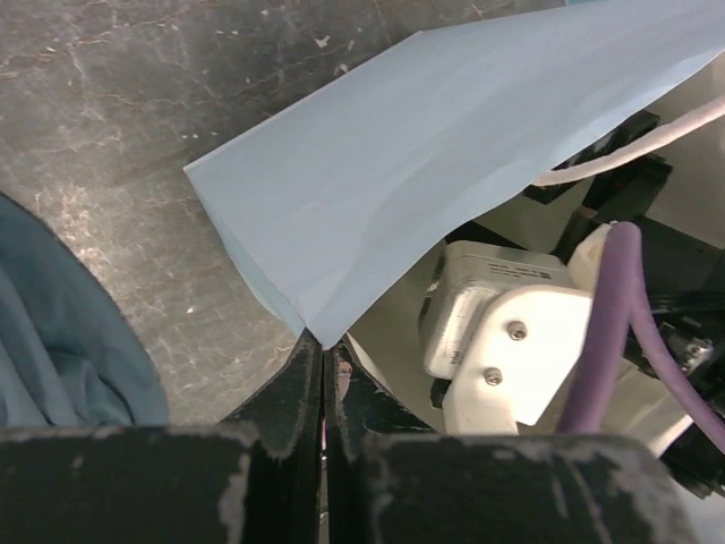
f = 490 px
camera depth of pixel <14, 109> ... 30.1 centimeters.
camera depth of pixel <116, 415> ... 33.6 centimeters.
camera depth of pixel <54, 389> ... 27.4 centimeters.
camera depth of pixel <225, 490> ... 3.1 centimeters.
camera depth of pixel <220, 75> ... 34.3 centimeters.
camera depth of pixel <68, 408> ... 28.1 centimeters.
